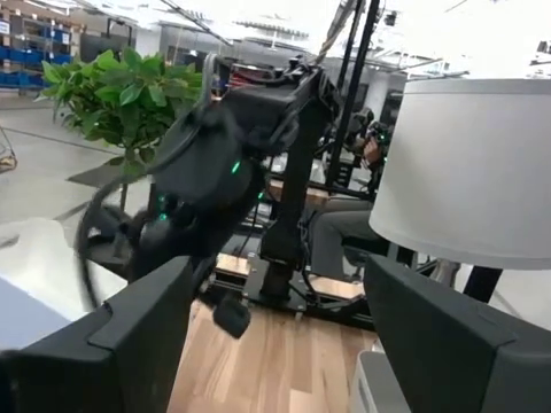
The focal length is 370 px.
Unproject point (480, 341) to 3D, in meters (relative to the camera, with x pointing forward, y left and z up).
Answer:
(0.064, -0.034, -0.022)

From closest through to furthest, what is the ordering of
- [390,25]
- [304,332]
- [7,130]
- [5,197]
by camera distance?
[304,332], [5,197], [390,25], [7,130]

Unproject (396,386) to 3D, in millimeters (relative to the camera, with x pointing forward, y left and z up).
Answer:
(546, -175, -261)

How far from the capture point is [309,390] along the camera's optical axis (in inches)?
21.92

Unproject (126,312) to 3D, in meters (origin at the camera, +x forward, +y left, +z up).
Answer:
(0.066, 0.027, -0.020)

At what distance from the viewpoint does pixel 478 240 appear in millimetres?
435

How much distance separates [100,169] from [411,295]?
487.1 centimetres

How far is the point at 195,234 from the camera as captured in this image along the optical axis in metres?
0.308

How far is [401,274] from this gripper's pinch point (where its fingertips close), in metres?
0.033

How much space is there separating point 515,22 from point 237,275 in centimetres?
484.1

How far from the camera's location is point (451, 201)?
445 mm

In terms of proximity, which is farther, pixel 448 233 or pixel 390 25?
pixel 390 25

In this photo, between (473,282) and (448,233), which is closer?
(448,233)

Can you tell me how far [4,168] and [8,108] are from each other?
215.5cm

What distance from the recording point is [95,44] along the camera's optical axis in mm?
4791

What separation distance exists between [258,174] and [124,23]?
5.387m

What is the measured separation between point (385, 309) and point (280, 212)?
594mm

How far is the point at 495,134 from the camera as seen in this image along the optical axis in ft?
1.371

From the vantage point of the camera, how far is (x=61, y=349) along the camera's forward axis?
0.054 m

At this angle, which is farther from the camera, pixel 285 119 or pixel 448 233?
pixel 448 233

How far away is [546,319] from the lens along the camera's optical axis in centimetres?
284.3

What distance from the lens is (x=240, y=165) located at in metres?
0.308

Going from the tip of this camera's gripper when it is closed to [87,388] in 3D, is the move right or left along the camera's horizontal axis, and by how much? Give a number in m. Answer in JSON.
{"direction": "left", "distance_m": 0.027}

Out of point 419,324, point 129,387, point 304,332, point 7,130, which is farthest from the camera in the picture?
point 7,130

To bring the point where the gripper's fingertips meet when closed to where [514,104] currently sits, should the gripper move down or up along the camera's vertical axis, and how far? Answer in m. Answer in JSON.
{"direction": "up", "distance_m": 0.127}

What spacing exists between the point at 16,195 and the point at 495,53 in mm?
5257

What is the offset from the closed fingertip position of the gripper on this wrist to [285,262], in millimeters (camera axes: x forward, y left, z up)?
(621, -15, -89)
